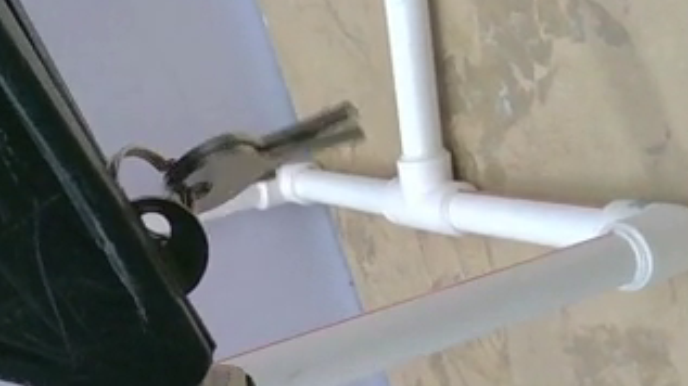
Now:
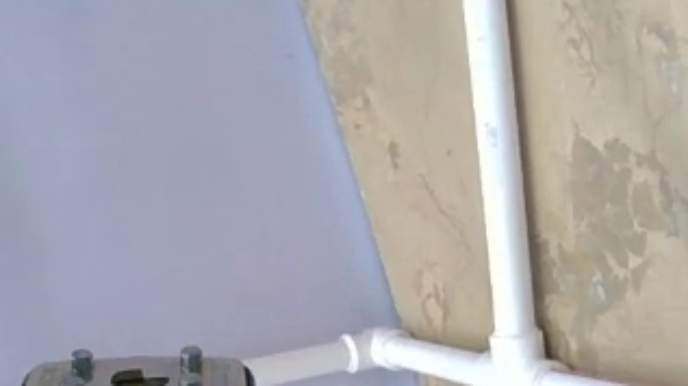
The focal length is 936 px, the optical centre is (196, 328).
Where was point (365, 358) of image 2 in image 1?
[275, 195]
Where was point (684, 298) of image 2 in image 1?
[590, 106]
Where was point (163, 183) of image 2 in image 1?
[53, 18]
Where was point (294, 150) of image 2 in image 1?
out of view
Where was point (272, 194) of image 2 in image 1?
[170, 25]
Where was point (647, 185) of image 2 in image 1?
out of view
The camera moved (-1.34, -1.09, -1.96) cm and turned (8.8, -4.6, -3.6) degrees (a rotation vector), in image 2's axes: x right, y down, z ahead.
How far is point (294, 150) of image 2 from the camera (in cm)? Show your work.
In image 1: out of view, so can't triangulate
Estimated depth ≈ 84.5 cm
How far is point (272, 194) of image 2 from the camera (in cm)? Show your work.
In image 1: (170, 25)
Lens distortion: small
Corrected for the turn = (170, 25) rotated by (-8.8, 4.6, 3.6) degrees = (259, 178)
Disparity in y = 178 - 194 = -16 px
Pixels from centre = 178 - 328 = -150 px
Depth = (focal length * move down - pixels from centre * move ahead) / disparity = (936 * (-1.09) - (-150) * (-1.96)) / (-16) = (-1020.24 - 294) / (-16) = -1314.24 / (-16) = 82.1 cm
